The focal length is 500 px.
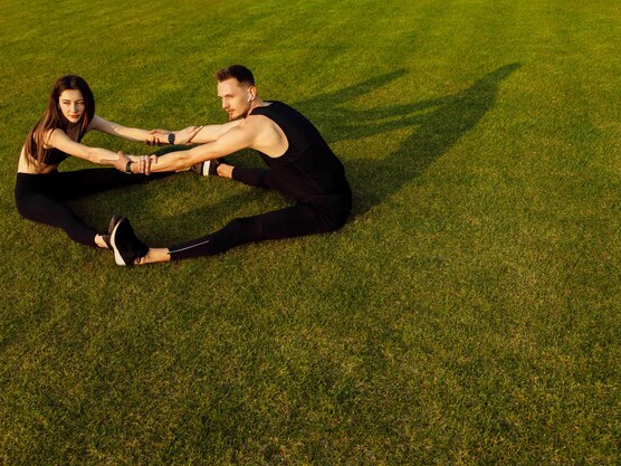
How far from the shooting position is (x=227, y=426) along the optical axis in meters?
2.99

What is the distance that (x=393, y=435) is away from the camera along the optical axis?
2.93m

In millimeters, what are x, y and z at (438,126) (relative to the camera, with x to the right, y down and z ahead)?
(1796, -1492, 7113)

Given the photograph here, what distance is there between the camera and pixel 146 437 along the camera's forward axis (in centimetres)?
293

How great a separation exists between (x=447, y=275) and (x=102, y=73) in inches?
334

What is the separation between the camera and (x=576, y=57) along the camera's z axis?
9.78m

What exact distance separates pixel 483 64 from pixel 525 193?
5.17 meters

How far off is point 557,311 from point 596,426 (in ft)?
3.33

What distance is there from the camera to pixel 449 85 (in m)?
8.66

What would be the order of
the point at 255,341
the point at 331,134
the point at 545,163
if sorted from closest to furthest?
1. the point at 255,341
2. the point at 545,163
3. the point at 331,134

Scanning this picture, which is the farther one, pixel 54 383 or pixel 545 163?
pixel 545 163

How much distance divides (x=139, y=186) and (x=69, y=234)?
1325 mm

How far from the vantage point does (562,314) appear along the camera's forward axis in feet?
12.4

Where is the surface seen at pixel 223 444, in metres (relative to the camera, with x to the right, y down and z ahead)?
(-0.50, 1.22, 2.89)

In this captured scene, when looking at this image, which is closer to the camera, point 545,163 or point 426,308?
point 426,308

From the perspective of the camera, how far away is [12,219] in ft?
16.7

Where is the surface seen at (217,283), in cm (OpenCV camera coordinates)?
(-77, 42, 415)

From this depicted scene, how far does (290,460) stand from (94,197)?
3.92 m

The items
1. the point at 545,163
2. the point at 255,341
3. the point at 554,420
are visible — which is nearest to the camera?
the point at 554,420

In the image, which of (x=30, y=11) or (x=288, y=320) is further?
(x=30, y=11)

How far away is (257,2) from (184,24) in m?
3.61

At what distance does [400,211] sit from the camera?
510 cm

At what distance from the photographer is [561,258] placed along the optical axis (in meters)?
4.38
